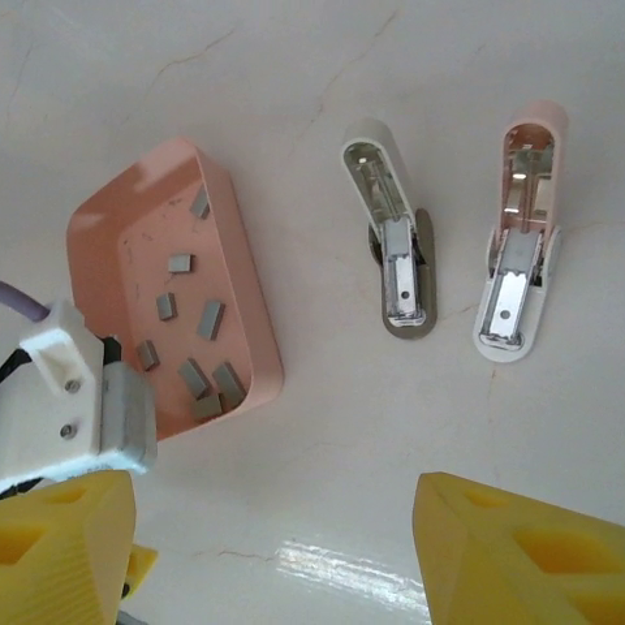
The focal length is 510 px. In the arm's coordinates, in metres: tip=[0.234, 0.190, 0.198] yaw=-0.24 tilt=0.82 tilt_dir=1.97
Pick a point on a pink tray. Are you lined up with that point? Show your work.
Pink tray: pixel (259, 349)
Spot straight below the gripper: (475, 433)
Gap right in the picture ≈ -0.109 m
Gap up in the picture ≈ 0.043 m
Picture right, in the arm's axes = (cos(yaw), sin(yaw)) = (cos(-0.24), sin(-0.24)) = (0.971, -0.238)
Picture up, in the arm's axes = (-sin(yaw), cos(yaw)) = (0.238, 0.971)
Move = gap right × picture right + gap up × picture up = -0.109 × (0.971, -0.238) + 0.043 × (0.238, 0.971) = (-0.096, 0.068) m
Target = tip + move = (0.234, 0.190) + (-0.096, 0.068) = (0.138, 0.258) m
Distance to move = √((-0.096)² + 0.068²) = 0.118 m
Lined up (within 0.02 m)? 0.118 ≥ 0.02, so no
